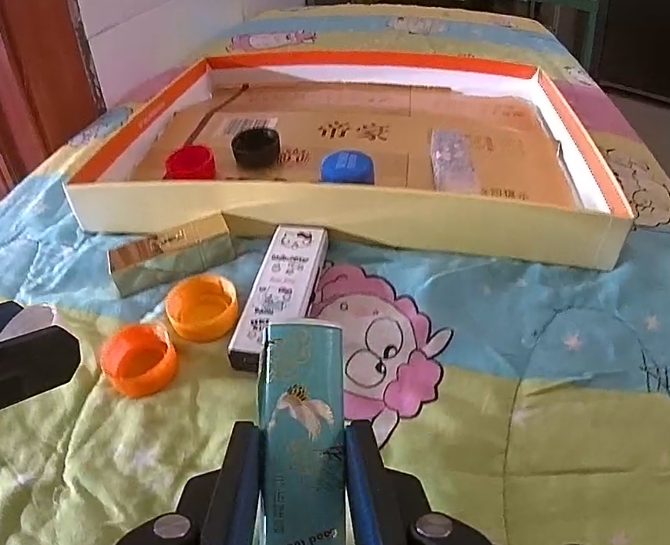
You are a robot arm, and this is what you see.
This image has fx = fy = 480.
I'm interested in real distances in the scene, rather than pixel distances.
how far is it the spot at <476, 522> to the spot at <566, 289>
Approx. 12.1 centimeters
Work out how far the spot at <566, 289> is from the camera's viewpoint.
Approx. 20.4 centimeters
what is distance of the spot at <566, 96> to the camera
Approx. 39.7 centimeters
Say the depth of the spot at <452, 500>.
Approx. 13.5 centimeters
